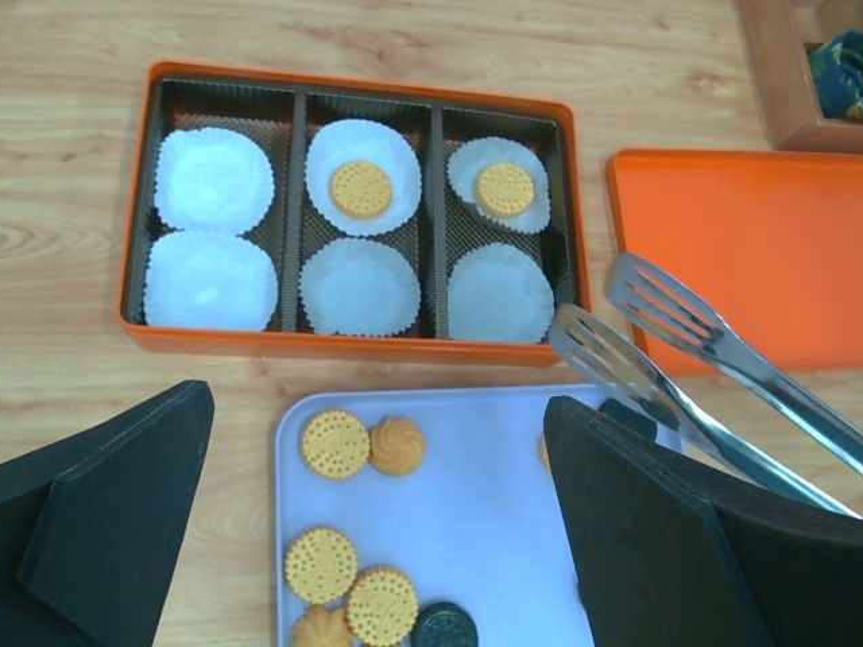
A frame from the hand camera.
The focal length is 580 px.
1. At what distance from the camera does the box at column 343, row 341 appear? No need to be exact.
Around 382 mm.
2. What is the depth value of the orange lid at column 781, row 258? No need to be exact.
Around 516 mm.
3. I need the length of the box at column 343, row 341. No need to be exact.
Around 327 mm.
